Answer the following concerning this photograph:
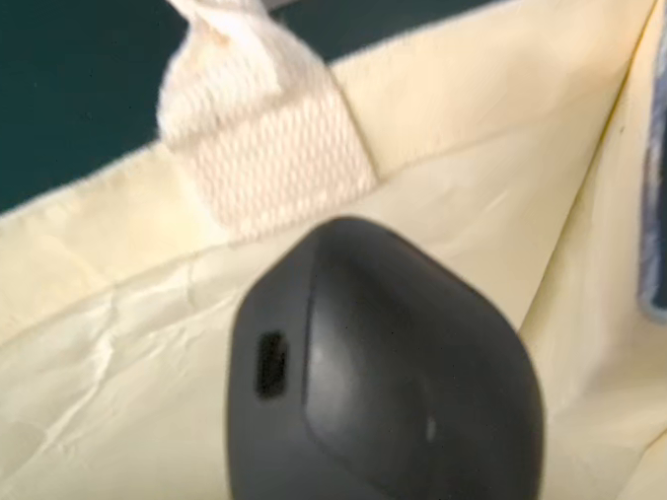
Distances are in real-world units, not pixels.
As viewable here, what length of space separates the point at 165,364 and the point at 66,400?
0.089ft

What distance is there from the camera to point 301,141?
0.140 meters

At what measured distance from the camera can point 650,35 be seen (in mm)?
138

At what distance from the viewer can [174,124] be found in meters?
0.135

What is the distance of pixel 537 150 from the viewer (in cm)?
16.5

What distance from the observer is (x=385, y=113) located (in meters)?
0.142

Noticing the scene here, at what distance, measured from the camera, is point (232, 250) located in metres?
0.163

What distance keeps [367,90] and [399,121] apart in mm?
11

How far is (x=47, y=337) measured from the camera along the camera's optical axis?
0.545 feet

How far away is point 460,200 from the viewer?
0.171 m

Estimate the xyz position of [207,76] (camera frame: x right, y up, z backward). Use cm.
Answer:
(-2.4, 3.2, -13.1)

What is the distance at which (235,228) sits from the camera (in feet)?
0.498

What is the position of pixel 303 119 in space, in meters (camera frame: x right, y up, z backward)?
(-0.006, 0.025, -0.137)

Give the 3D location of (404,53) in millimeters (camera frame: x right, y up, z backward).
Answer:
(15, 38, -135)

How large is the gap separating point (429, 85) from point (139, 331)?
0.095m
